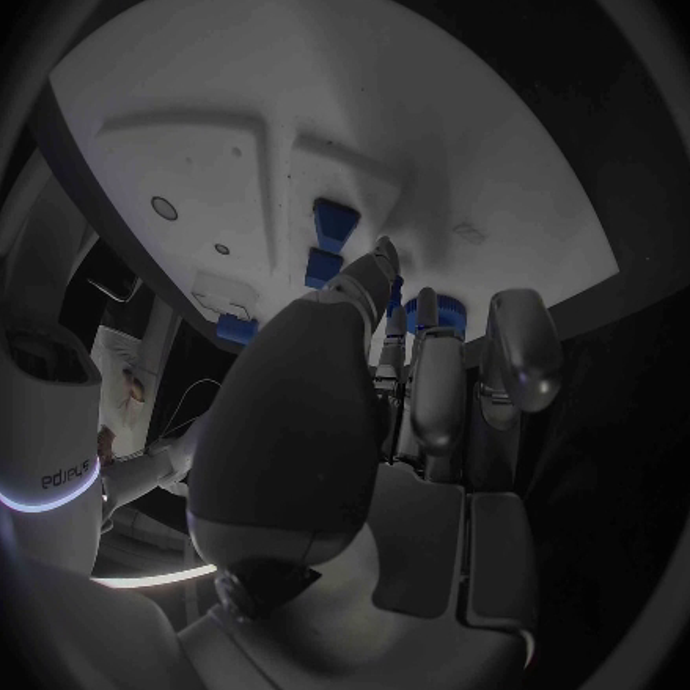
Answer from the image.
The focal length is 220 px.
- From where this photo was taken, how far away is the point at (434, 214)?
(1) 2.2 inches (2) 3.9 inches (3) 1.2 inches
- (2) 3.9 inches
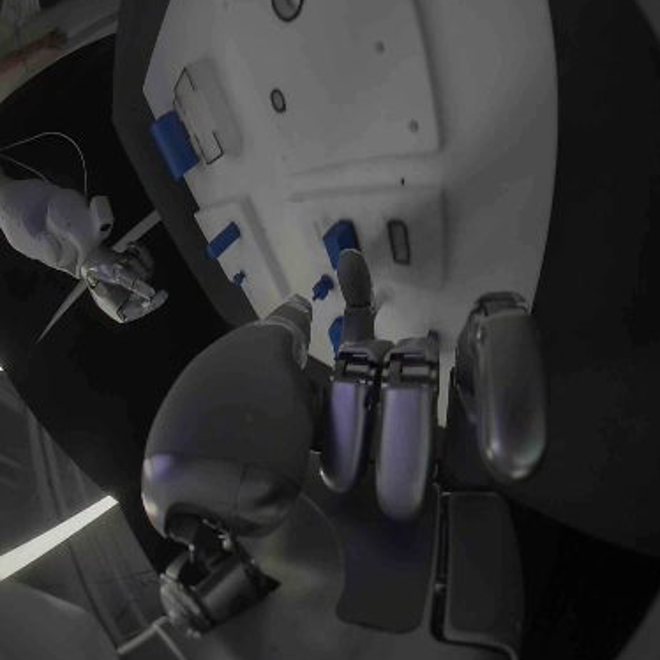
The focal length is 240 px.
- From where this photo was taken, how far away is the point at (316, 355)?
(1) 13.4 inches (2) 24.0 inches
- (1) 13.4 inches
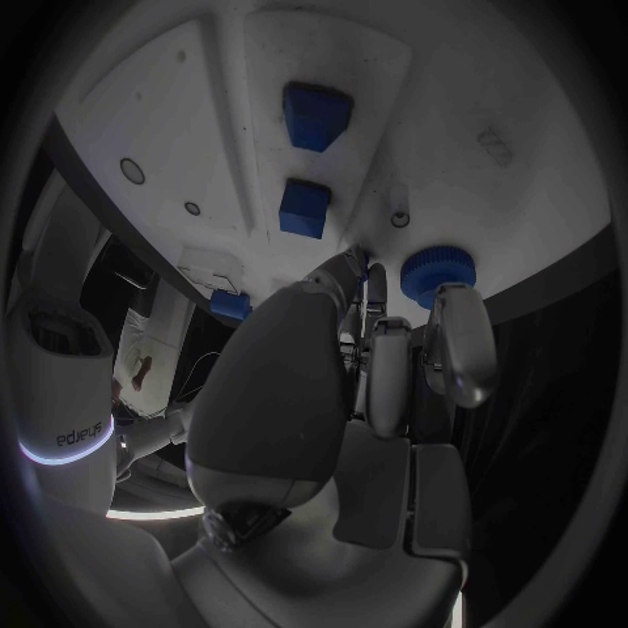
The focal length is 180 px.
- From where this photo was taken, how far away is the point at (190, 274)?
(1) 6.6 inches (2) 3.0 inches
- (1) 6.6 inches
